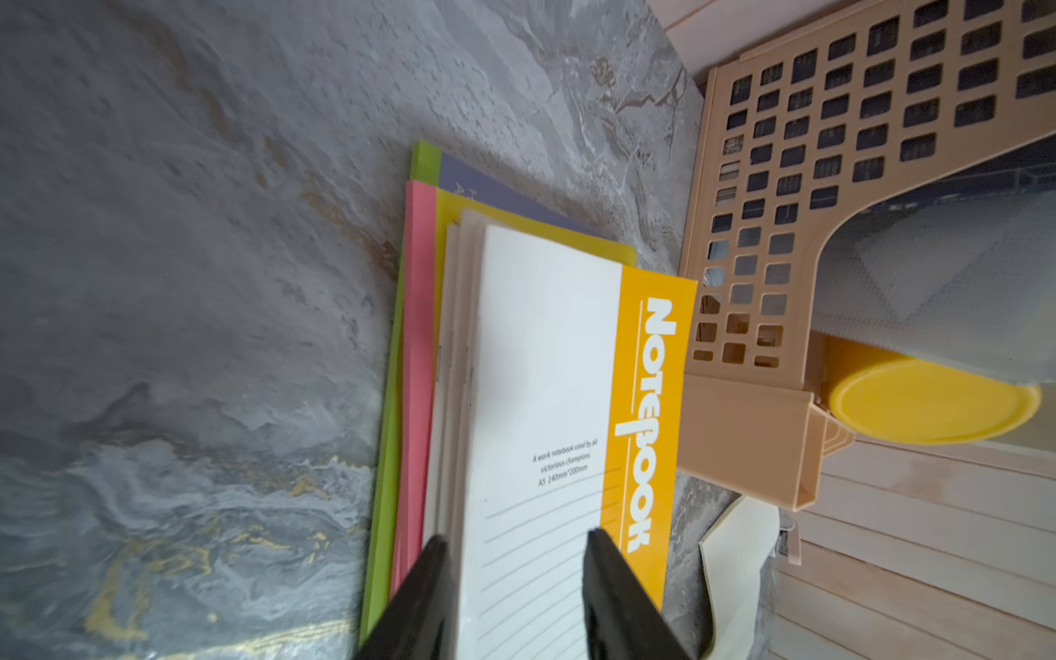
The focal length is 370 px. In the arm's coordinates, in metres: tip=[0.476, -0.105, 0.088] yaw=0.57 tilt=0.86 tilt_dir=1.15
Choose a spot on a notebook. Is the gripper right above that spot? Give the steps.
Notebook: pixel (549, 400)
Going straight down, the gripper lands at: (420, 485)
Offset right in the picture ≈ 0.041 m
Offset up in the picture ≈ 0.026 m
Picture right, in the arm's axes = (cos(yaw), sin(yaw)) = (cos(0.57), sin(0.57)) = (0.842, 0.540)
Picture up, in the arm's axes = (-sin(yaw), cos(yaw)) = (-0.540, 0.842)
Move = offset right * picture right + offset up * picture up = 0.041 * (0.842, 0.540) + 0.026 * (-0.540, 0.842) = (0.020, 0.044) m
Target = tip + move = (0.476, -0.105) + (0.020, 0.044) = (0.496, -0.061) m
Distance to move = sqrt(0.020^2 + 0.044^2) = 0.048 m
Lined up (within 0.02 m)? 0.048 >= 0.02, so no
